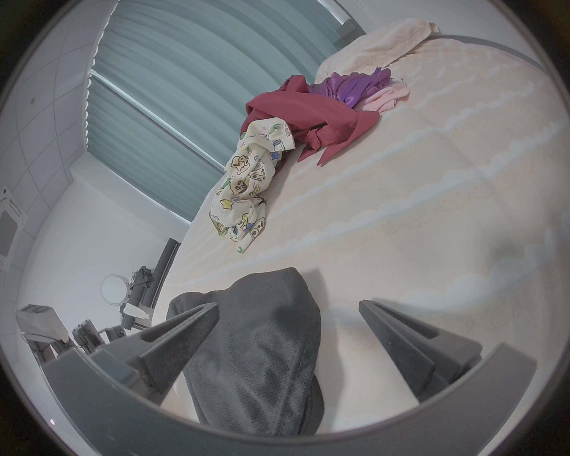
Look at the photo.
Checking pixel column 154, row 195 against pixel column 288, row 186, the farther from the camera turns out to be pixel column 154, row 195.
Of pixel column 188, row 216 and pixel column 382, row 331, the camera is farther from pixel column 188, row 216.
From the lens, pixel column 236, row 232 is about 0.273 metres away.
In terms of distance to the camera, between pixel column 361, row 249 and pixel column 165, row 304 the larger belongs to pixel column 165, row 304.
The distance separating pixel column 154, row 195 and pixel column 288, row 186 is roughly 2.943 metres.
